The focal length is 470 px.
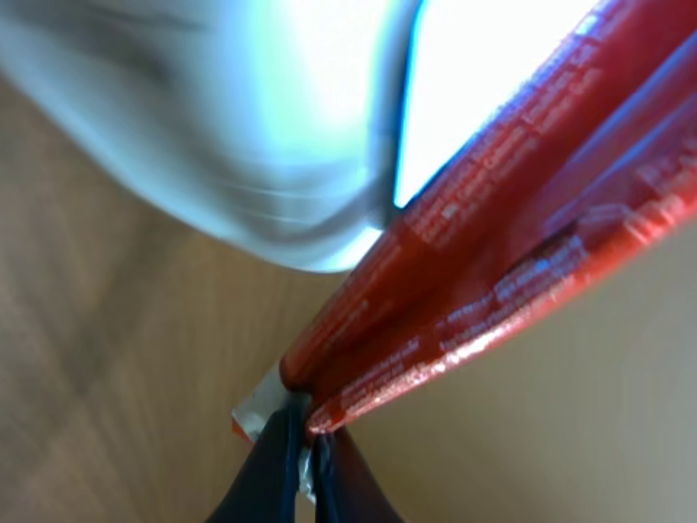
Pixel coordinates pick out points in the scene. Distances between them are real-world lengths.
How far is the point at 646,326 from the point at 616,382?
2.30 inches

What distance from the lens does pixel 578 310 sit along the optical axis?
0.319 meters

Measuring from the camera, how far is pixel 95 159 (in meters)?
0.105

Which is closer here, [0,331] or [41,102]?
[41,102]

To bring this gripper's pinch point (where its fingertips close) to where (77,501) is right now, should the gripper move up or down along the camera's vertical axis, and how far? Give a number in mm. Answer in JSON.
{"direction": "down", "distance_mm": 79}

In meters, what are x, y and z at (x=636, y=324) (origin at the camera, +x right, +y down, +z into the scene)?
(0.175, 0.039, 0.302)

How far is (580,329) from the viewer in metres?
0.327

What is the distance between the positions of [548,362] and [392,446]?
0.915ft

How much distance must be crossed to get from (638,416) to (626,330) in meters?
0.080

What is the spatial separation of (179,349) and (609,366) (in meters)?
0.284

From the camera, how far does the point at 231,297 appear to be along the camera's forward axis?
0.222m

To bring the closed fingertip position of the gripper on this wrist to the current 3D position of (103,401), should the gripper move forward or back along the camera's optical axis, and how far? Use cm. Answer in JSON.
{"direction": "forward", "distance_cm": 8.0}

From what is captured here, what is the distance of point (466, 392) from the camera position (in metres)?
0.437

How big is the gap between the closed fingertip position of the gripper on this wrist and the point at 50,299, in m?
0.079

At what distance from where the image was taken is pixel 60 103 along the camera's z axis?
0.286ft

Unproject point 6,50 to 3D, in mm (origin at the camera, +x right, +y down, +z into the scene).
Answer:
(-58, -36, 74)

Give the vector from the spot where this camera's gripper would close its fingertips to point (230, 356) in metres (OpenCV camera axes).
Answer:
(-0.061, 0.021, 0.176)

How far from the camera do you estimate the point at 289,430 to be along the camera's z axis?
0.082 metres

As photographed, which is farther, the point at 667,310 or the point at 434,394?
the point at 434,394

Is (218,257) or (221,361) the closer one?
(218,257)

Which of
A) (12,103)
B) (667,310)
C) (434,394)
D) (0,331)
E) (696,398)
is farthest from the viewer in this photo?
(434,394)

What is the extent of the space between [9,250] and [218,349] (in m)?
0.160

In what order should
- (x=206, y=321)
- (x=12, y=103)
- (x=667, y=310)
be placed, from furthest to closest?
(x=667, y=310) → (x=206, y=321) → (x=12, y=103)

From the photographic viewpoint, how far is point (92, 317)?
0.454 feet

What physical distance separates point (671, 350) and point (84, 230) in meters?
0.326

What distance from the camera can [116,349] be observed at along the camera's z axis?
16.1 centimetres

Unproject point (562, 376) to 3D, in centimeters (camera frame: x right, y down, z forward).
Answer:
(15.7, 8.5, 36.2)
